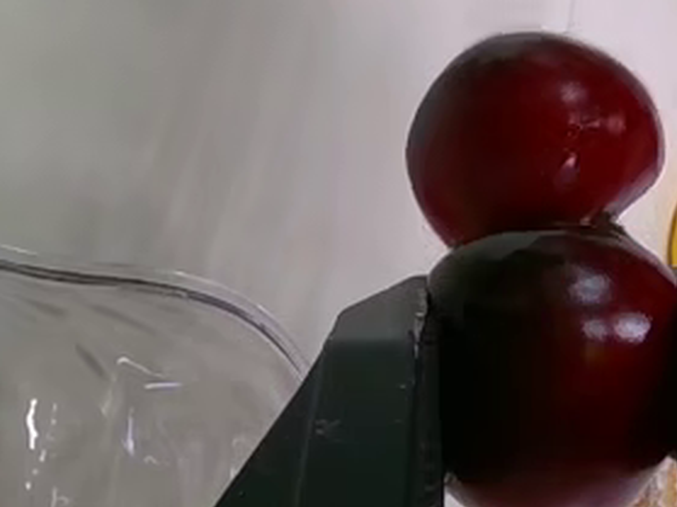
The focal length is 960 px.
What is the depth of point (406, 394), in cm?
7.5
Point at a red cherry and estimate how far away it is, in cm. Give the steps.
Position in the image: (537, 134)
Endpoints: (407, 152), (654, 110)
Apparent span = sqrt((654 - 407)^2 + (152 - 110)^2) = 251 px
True span ≈ 2.8 cm
Distance from the camera = focal length * true span / apparent span = 960 * 2.8 / 251 = 10.7 cm
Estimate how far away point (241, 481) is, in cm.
6.8
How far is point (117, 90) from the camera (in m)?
0.208
